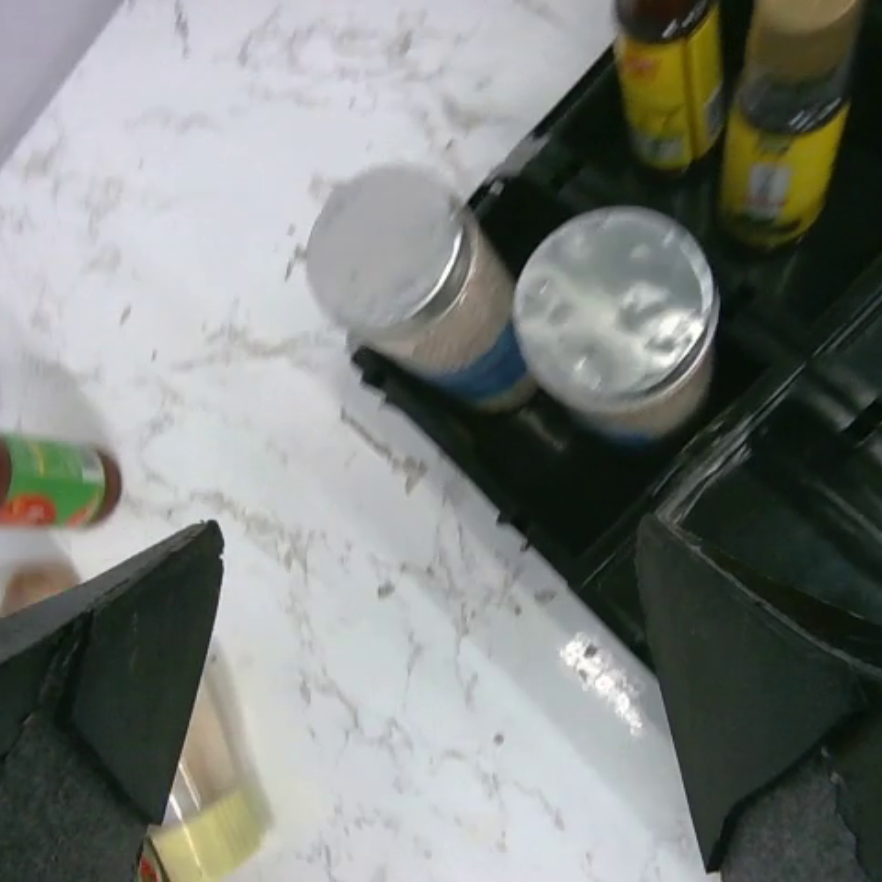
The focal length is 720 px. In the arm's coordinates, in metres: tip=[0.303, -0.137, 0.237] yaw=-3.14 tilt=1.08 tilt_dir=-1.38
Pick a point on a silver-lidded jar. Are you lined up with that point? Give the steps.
Silver-lidded jar: pixel (407, 274)
Where the gripper would land, going straight down: (554, 549)
Gap right in the picture: about -0.032 m
Gap up in the picture: about 0.088 m
Picture right, in the arm's axes = (cos(yaw), sin(yaw)) = (cos(-3.14), sin(-3.14)) = (-1.000, -0.002)
Picture up, in the arm's axes = (-sin(yaw), cos(yaw)) = (0.002, -1.000)
Move = gap right * picture right + gap up * picture up = -0.032 * (-1.000, -0.002) + 0.088 * (0.002, -1.000) = (0.032, -0.088) m
Target = tip + move = (0.303, -0.137) + (0.032, -0.088) = (0.335, -0.225) m
Distance to move = sqrt(0.032^2 + (-0.088)^2) = 0.094 m
Lined up (within 0.02 m)? 0.094 >= 0.02, so no
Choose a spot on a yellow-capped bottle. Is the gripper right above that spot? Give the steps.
Yellow-capped bottle: pixel (789, 109)
Where the gripper would land, going straight down: (554, 549)
Gap right in the picture: about 0.090 m
Gap up in the picture: about 0.143 m
Picture right, in the arm's axes = (cos(yaw), sin(yaw)) = (cos(-3.14), sin(-3.14)) = (-1.000, -0.002)
Picture up, in the arm's axes = (-sin(yaw), cos(yaw)) = (0.002, -1.000)
Move = gap right * picture right + gap up * picture up = 0.090 * (-1.000, -0.002) + 0.143 * (0.002, -1.000) = (-0.090, -0.143) m
Target = tip + move = (0.303, -0.137) + (-0.090, -0.143) = (0.213, -0.280) m
Distance to move = sqrt((-0.090)^2 + (-0.143)^2) = 0.169 m
Lined up (within 0.02 m)? 0.169 >= 0.02, so no
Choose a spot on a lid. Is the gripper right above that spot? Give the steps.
Lid: pixel (384, 243)
Where the gripper would land, going straight down: (554, 549)
Gap right in the picture: about -0.040 m
Gap up in the picture: about 0.100 m
Picture right, in the arm's axes = (cos(yaw), sin(yaw)) = (cos(-3.14), sin(-3.14)) = (-1.000, -0.002)
Picture up, in the arm's axes = (-sin(yaw), cos(yaw)) = (0.002, -1.000)
Move = gap right * picture right + gap up * picture up = -0.040 * (-1.000, -0.002) + 0.100 * (0.002, -1.000) = (0.040, -0.100) m
Target = tip + move = (0.303, -0.137) + (0.040, -0.100) = (0.343, -0.237) m
Distance to move = sqrt(0.040^2 + (-0.100)^2) = 0.108 m
Lined up (within 0.02 m)? 0.108 >= 0.02, so no
